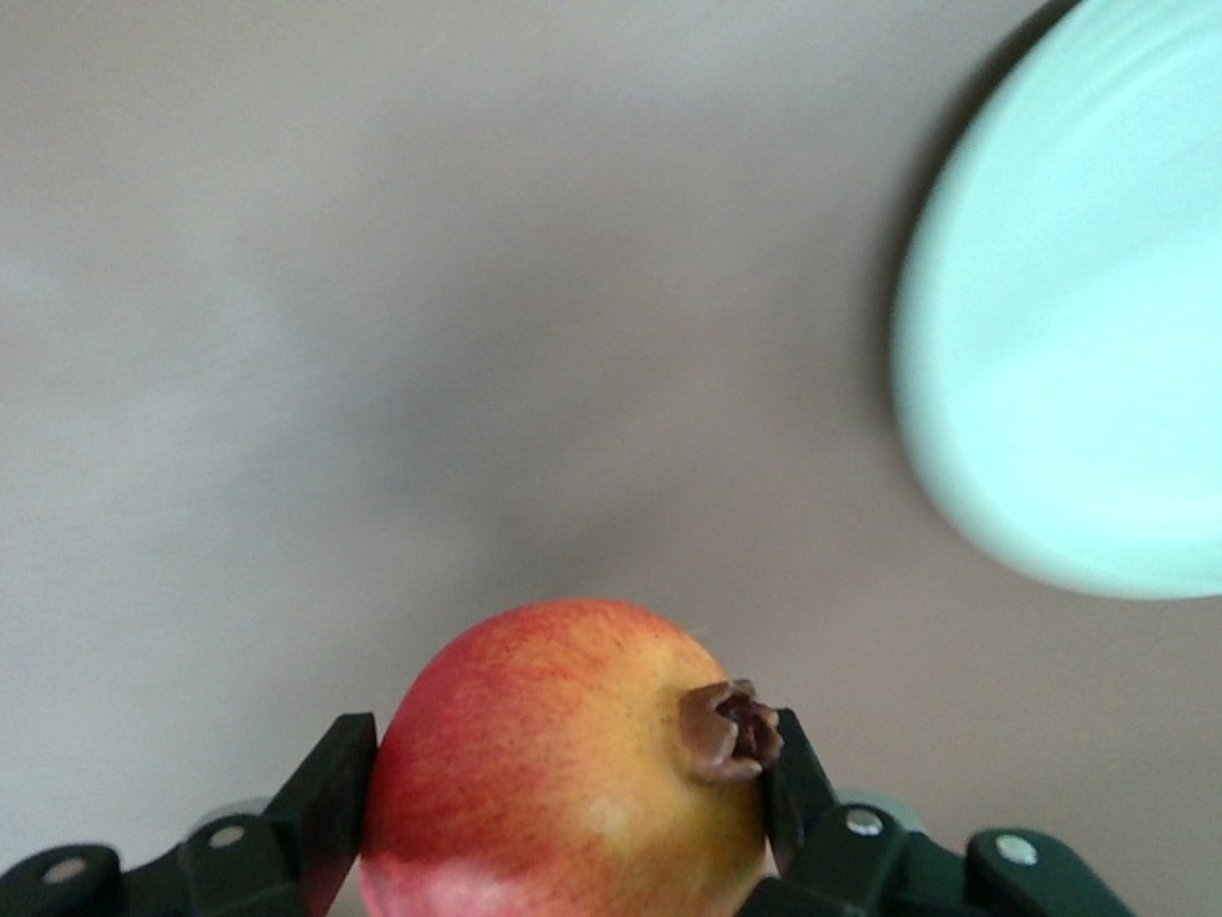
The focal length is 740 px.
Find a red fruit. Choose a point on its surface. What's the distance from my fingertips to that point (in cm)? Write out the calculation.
Where the fingertips would meet: at (566, 730), depth ≈ 16.4 cm
Red fruit: at (562, 772), depth ≈ 11.8 cm
Ahead = object depth − fingertip depth = 11.8 − 16.4 = -4.6 cm
Right of the fingertips ≈ 0.2 cm
Down from the fingertips ≈ -1.0 cm
Distance = √(ahead² + right² + down²) = √((-4.6)² + 0.2² + (-1.0)²) = 4.7 cm
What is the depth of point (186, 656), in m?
0.350
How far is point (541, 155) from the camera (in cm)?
24.3
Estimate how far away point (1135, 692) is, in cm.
32.4
